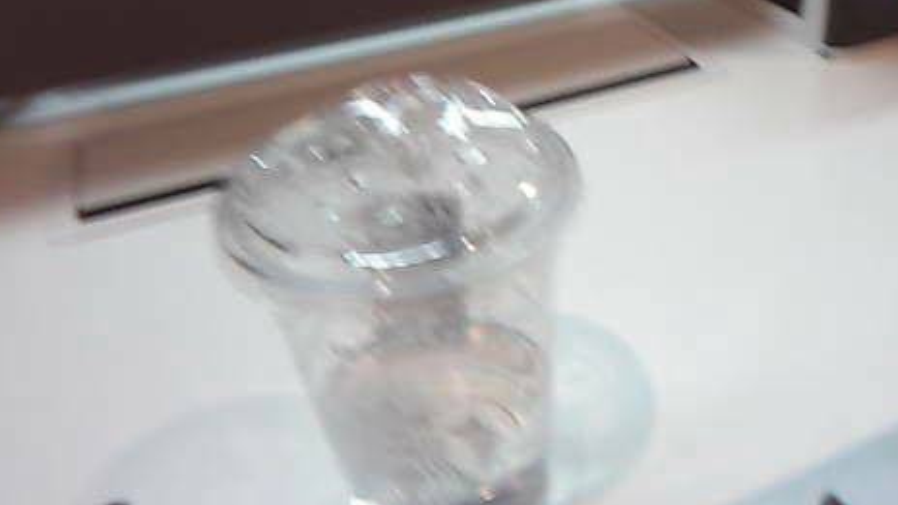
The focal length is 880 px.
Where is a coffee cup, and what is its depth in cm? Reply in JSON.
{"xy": [409, 335], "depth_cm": 20.9}
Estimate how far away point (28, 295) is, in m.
0.398
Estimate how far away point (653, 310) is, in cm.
36.9
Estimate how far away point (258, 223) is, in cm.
21.5
